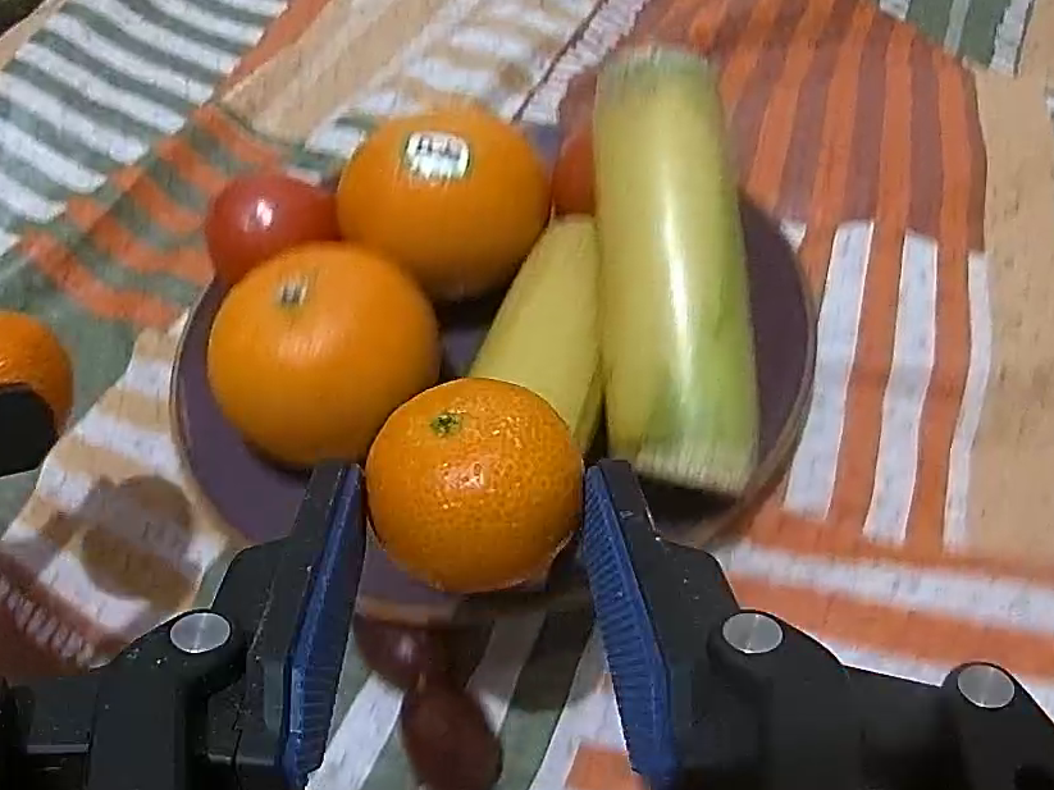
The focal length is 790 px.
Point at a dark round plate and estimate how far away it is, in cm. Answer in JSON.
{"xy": [258, 498], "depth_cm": 20.4}
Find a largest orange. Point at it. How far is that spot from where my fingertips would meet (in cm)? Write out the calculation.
Where the fingertips would meet: at (473, 512), depth ≈ 12.9 cm
Largest orange: at (322, 337), depth ≈ 19.4 cm
Ahead = object depth − fingertip depth = 19.4 − 12.9 = 6.5 cm
Right of the fingertips ≈ -3.7 cm
Down from the fingertips ≈ -2.6 cm
Distance = √(ahead² + right² + down²) = √(6.5² + (-3.7)² + (-2.6)²) = 7.9 cm
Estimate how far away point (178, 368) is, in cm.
23.5
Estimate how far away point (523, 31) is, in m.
0.34
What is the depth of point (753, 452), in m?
0.17
